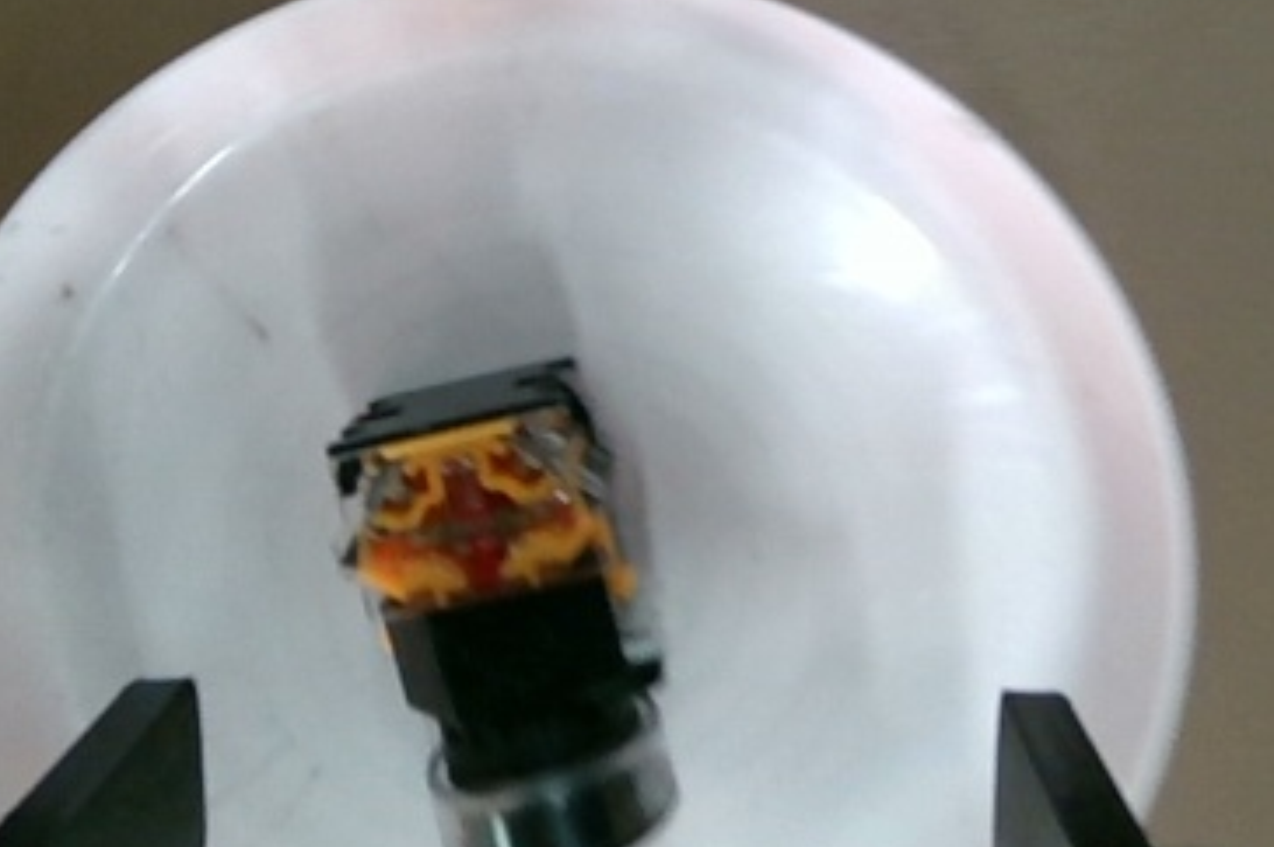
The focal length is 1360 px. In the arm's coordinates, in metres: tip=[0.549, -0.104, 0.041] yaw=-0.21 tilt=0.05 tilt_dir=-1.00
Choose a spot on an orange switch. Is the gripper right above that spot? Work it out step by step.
Orange switch: pixel (491, 596)
Spot straight below the gripper: (614, 648)
Gap right in the image ≈ -0.017 m
Gap up in the image ≈ 0.008 m
Image right, in the arm's axes = (cos(yaw), sin(yaw)) = (cos(-0.21), sin(-0.21)) = (0.978, -0.208)
Image up, in the arm's axes = (-sin(yaw), cos(yaw)) = (0.208, 0.978)
Move = gap right · image right + gap up · image up = -0.017 · (0.978, -0.208) + 0.008 · (0.208, 0.978) = (-0.015, 0.011) m
Goal = tip + move = (0.549, -0.104) + (-0.015, 0.011) = (0.534, -0.093) m
Distance to move = √((-0.015)² + 0.011²) = 0.019 m
Lined up (within 0.02 m)? 0.019 < 0.02, so yes
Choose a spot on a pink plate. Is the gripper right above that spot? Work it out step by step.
Pink plate: pixel (974, 295)
Spot straight below the gripper: (614, 648)
Gap right in the image ≈ 0.053 m
Gap up in the image ≈ 0.043 m
Image right, in the arm's axes = (cos(yaw), sin(yaw)) = (cos(-0.21), sin(-0.21)) = (0.978, -0.208)
Image up, in the arm's axes = (-sin(yaw), cos(yaw)) = (0.208, 0.978)
Move = gap right · image right + gap up · image up = 0.053 · (0.978, -0.208) + 0.043 · (0.208, 0.978) = (0.061, 0.031) m
Goal = tip + move = (0.549, -0.104) + (0.061, 0.031) = (0.610, -0.073) m
Distance to move = √(0.061² + 0.031²) = 0.068 m
Lined up (within 0.02 m)? 0.068 ≥ 0.02, so no
